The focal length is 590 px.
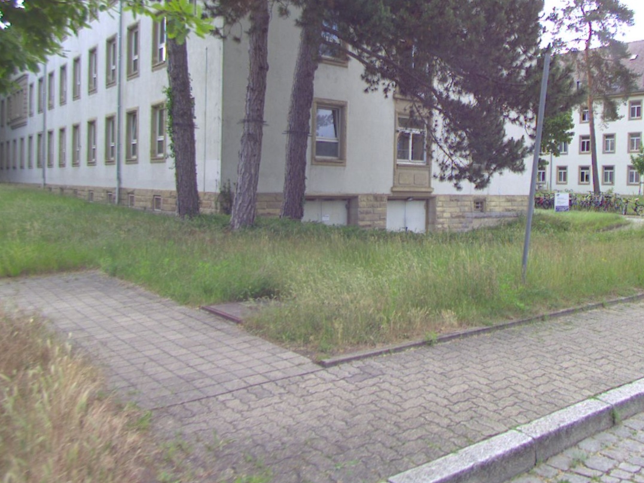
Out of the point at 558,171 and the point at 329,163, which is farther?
the point at 558,171

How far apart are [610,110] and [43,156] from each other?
162 ft

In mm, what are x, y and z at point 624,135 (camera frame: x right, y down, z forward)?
(33716, -11264, 63629)

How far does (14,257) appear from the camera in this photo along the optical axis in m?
8.91

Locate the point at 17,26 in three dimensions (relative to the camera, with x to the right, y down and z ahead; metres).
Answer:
(-1.76, -1.20, 3.45)

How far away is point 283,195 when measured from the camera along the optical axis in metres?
15.8

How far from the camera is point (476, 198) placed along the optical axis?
25724mm

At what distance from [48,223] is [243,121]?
527 cm

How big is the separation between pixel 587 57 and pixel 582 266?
53.7m

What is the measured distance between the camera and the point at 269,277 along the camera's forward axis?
22.9 feet

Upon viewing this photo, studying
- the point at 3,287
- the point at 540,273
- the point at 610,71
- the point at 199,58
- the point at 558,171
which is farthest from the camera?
the point at 558,171

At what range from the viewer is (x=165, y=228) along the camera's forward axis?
44.0ft

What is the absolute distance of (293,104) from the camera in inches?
602

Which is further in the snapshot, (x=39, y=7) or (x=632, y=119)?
(x=632, y=119)

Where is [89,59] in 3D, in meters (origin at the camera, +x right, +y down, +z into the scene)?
(-11.61, -8.80, 29.80)

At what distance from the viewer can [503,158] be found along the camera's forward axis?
14.7m

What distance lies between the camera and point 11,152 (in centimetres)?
4682

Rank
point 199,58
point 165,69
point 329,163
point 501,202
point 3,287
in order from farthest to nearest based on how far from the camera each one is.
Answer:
point 501,202 > point 329,163 > point 199,58 > point 165,69 > point 3,287

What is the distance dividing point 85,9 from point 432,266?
457 centimetres

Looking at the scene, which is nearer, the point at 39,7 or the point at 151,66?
the point at 39,7

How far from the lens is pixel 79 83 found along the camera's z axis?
30.9 metres

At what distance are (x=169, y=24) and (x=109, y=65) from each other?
85.9 feet

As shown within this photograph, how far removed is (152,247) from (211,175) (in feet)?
30.4
